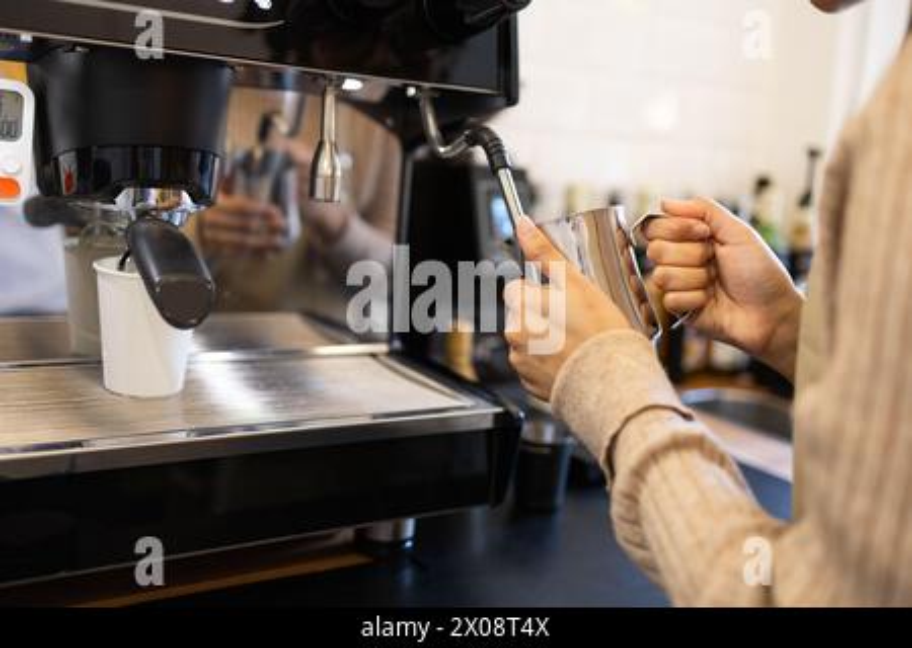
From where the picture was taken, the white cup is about 40.1 in away.
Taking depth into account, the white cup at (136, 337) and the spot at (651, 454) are 17.2 in apart.
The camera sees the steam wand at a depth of 39.7 in.
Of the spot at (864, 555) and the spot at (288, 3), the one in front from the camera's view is the spot at (864, 555).
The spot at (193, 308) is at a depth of 34.0 in.
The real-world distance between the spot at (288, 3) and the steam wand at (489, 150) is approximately 7.2 in.
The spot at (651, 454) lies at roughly 30.6 in from the camera.
